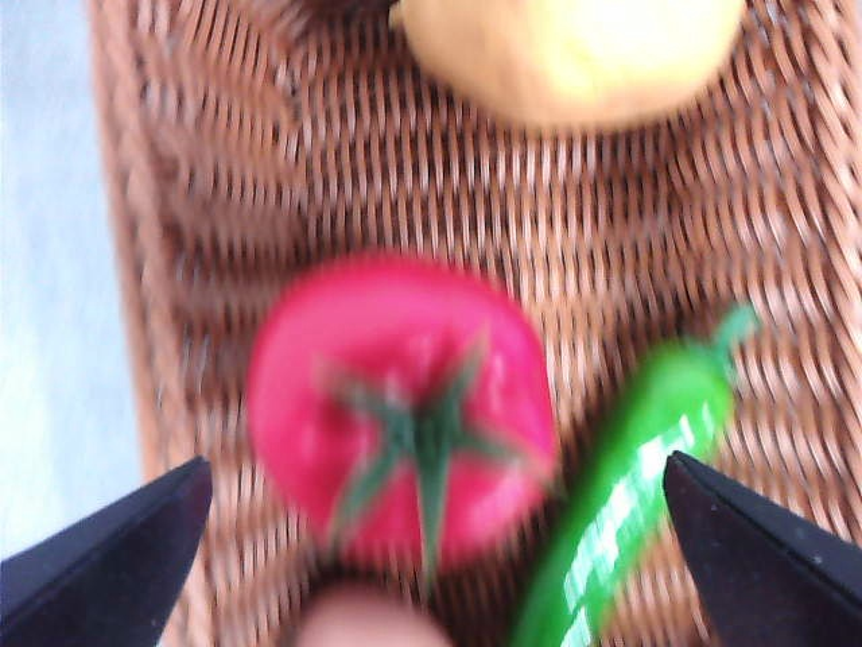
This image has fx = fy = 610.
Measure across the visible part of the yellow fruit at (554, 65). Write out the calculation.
Actual size ≈ 8.5 cm
Edge pixels: (422, 65), (721, 65)
Size in pixels = 721 − 422 = 299 px
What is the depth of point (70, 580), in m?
0.08
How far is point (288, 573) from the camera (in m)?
0.20
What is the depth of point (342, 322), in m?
0.14
